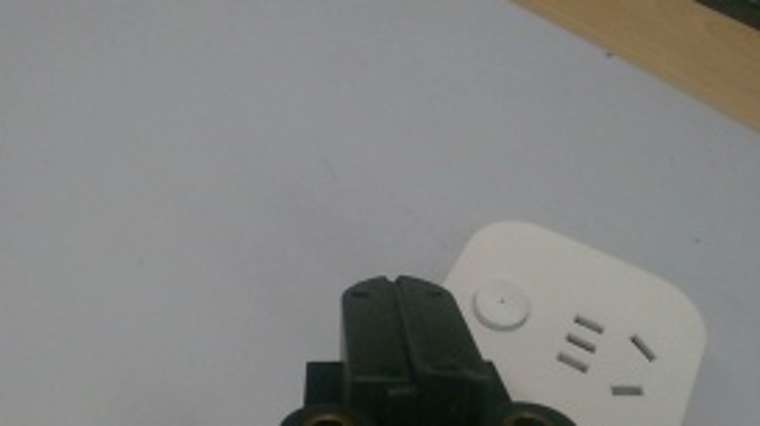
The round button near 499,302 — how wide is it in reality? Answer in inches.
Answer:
0.6 inches
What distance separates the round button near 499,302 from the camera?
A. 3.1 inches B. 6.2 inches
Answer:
B. 6.2 inches
